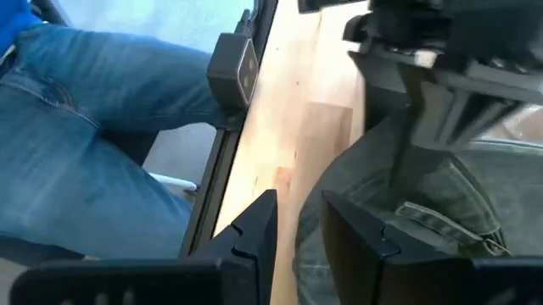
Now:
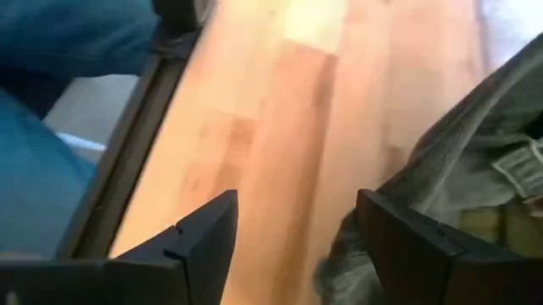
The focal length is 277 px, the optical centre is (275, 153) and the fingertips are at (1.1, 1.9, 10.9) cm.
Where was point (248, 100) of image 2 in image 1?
[285, 153]
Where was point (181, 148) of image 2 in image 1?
[242, 193]
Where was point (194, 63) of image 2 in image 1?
[246, 132]
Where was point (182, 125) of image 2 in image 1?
[242, 177]
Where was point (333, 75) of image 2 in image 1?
[349, 122]
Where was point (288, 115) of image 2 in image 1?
[316, 160]
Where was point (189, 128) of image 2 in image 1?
[247, 178]
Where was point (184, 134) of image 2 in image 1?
[244, 183]
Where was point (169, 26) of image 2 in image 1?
[226, 109]
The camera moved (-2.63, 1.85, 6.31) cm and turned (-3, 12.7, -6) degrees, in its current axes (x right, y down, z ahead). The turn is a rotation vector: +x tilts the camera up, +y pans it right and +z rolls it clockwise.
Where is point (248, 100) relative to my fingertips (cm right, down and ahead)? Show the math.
Match in image 1: (285, 153)
Lens distortion: small
Corrected for the turn = (285, 153) rotated by (3, -12.7, 6) degrees = (224, 136)
Disparity in y = 136 - 100 = 36 px
Pixels from centre = 136 - 153 = -17 px
Depth = (focal length * move down - pixels from centre * move ahead) / disparity = (277 * 1.85 - (-17) * 6.31) / 36 = (512.45 - (-107.27)) / 36 = 619.72 / 36 = 17.2 cm
Right of the camera = (x - centre x) * depth / focal length = (248 - 275) * 17.2 / 277 = -1.7 cm
Down from the camera = (y - centre y) * depth / focal length = (100 - 153) * 17.2 / 277 = -3.3 cm
Offset = (right, down, depth) - fingertips = (-1.7, -3.3, 17.2) - (1.1, 1.9, 10.9) = (-2.8, -5.2, 6.3) cm
Between the fingers? no
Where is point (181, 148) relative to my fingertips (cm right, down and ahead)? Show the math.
Match in image 1: (242, 193)
Lens distortion: small
Corrected for the turn = (242, 193) rotated by (3, -12.7, 6) degrees = (174, 173)
Disparity in y = 173 - 148 = 25 px
Pixels from centre = 173 - 153 = 20 px
Depth = (focal length * move down - pixels from centre * move ahead) / disparity = (277 * 1.85 - 20 * 6.31) / 25 = (512.45 - 126.2) / 25 = 386.25 / 25 = 15.4 cm
Right of the camera = (x - centre x) * depth / focal length = (181 - 275) * 15.4 / 277 = -5.2 cm
Down from the camera = (y - centre y) * depth / focal length = (148 - 153) * 15.4 / 277 = -0.3 cm
Offset = (right, down, depth) - fingertips = (-5.2, -0.3, 15.4) - (1.1, 1.9, 10.9) = (-6.3, -2.2, 4.5) cm
Between the fingers? no
